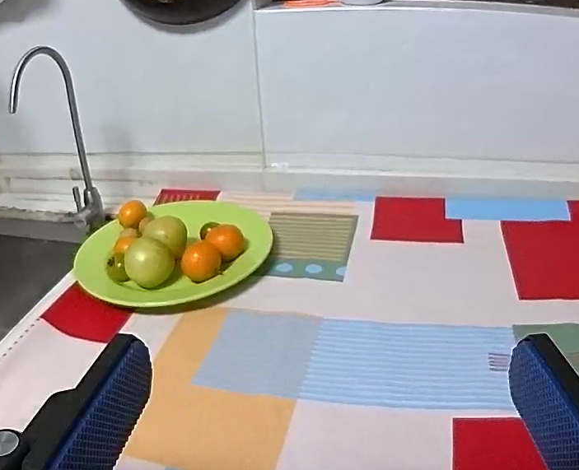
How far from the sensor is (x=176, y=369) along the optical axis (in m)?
0.399

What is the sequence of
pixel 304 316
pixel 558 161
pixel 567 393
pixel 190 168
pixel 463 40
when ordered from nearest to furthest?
1. pixel 567 393
2. pixel 304 316
3. pixel 463 40
4. pixel 558 161
5. pixel 190 168

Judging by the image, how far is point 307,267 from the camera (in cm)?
52.3

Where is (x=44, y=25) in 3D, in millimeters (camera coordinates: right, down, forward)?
(-369, -298, 641)

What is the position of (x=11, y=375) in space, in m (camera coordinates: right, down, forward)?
(-0.241, 0.124, 0.380)

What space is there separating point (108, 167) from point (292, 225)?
311 mm

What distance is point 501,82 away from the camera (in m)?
0.544

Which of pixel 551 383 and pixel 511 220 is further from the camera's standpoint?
pixel 511 220

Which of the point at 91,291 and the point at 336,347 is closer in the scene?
the point at 336,347

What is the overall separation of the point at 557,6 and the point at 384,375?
50.8 cm

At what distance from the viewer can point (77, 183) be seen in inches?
29.03

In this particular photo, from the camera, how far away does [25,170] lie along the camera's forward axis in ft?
2.502

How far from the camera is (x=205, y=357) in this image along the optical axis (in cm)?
41.0

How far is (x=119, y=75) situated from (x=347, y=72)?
31.6 centimetres

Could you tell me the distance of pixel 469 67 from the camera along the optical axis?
546mm

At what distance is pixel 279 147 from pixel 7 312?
39.6 cm

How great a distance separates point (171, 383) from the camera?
1.261 ft

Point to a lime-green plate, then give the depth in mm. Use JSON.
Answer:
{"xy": [249, 258], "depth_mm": 520}

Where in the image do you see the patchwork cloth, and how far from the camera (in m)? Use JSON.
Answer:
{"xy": [405, 369], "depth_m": 0.382}
